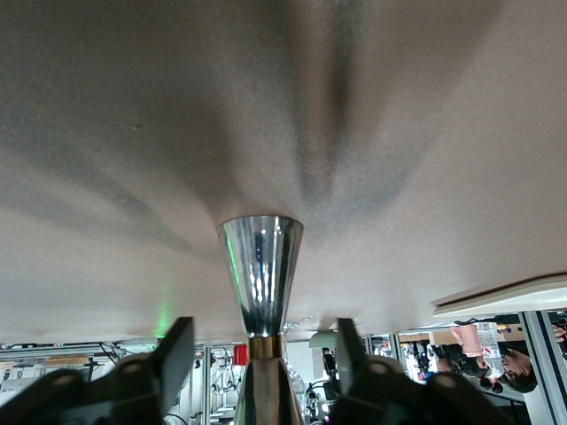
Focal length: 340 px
Q: How far would my fingertips travel in a straight line to get to the jigger at <260, 243>? No need to be exact.
A: 5cm
